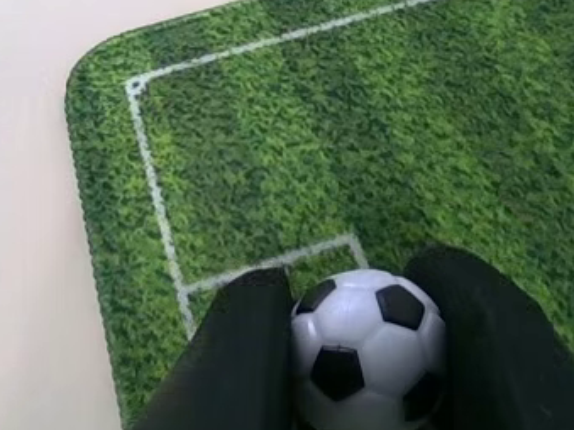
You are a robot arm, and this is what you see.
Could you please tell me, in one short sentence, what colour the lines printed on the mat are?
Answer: The lines on the mat are white.
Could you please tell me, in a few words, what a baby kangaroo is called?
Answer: A joey
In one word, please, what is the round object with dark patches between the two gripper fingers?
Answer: Ball
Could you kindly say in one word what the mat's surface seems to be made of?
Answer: Fabric
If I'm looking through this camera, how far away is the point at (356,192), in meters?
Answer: Somewhere near 0.114 m.
